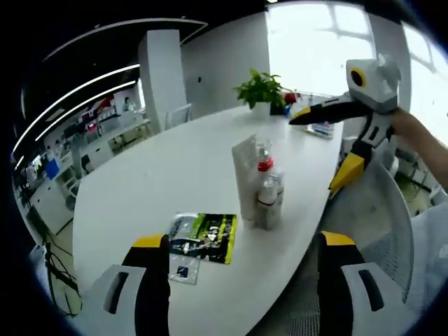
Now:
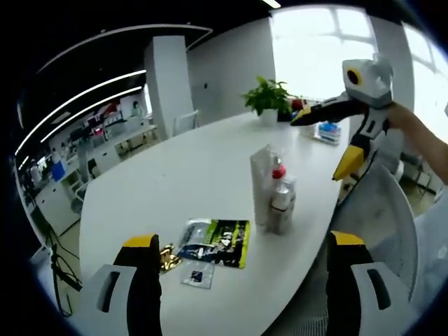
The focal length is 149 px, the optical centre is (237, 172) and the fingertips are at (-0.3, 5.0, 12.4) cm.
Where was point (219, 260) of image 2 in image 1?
[205, 255]
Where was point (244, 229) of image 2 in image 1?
[231, 223]
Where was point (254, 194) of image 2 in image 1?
[239, 188]
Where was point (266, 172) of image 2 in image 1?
[251, 164]
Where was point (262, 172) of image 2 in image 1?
[247, 164]
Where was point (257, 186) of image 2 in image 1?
[242, 179]
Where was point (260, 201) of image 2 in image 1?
[245, 194]
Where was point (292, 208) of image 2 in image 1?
[280, 202]
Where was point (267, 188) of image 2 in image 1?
[253, 181]
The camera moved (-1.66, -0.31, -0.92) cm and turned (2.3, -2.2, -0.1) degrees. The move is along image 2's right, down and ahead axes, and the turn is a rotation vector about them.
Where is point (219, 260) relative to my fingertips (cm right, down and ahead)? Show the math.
Match in image 1: (205, 255)
Lens distortion: too large to triangulate
Depth by eye ≈ 25.2 cm
Right of the camera ≈ -3.6 cm
Down from the camera ≈ 17.3 cm
From the fingertips = (right, down, depth) - fingertips = (-3.6, 17.3, 25.2) - (-0.3, 5.0, 12.4) = (-3.3, 12.3, 12.8) cm
Would the fingertips close on that exact spot? no
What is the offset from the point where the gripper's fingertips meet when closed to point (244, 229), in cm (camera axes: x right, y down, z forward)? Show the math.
Match in image 1: (231, 223)
Lens distortion: small
Without the rotation = (231, 223) rotated by (-2.3, 2.2, 0.1) degrees = (237, 230)
Disparity in x = 237 - 244 = -7 px, too small to triangulate
Depth by eye ≈ 31.3 cm
Right of the camera ≈ 1.5 cm
Down from the camera ≈ 12.7 cm
From the fingertips = (right, down, depth) - fingertips = (1.5, 12.7, 31.3) - (-0.3, 5.0, 12.4) = (1.8, 7.7, 18.9) cm
Would the fingertips close on that exact spot? no
